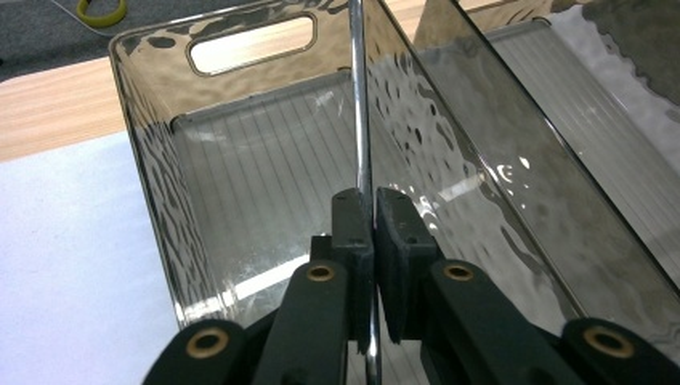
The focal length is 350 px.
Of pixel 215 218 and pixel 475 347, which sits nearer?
pixel 475 347

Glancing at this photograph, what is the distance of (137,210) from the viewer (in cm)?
22.5

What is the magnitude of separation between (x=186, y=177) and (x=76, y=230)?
73mm

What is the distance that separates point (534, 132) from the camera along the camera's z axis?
0.628 ft

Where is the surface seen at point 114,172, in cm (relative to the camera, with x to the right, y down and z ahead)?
(-15.3, -1.4, 23.5)

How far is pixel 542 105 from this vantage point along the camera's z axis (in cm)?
28.4

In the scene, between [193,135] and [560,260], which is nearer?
[560,260]

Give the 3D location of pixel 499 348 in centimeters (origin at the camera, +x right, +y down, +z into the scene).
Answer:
(2.4, 2.3, 5.1)

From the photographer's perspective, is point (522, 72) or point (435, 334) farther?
point (522, 72)

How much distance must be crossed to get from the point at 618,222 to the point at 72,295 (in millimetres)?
294

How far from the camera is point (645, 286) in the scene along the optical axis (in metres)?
0.162

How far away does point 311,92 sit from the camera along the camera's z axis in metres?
0.270

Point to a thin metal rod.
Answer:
(360, 121)

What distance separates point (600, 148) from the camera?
27.1cm

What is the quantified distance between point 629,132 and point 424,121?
0.198 meters

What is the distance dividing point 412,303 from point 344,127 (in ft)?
0.649

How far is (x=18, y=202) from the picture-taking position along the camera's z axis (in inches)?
8.74

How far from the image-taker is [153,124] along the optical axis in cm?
20.7
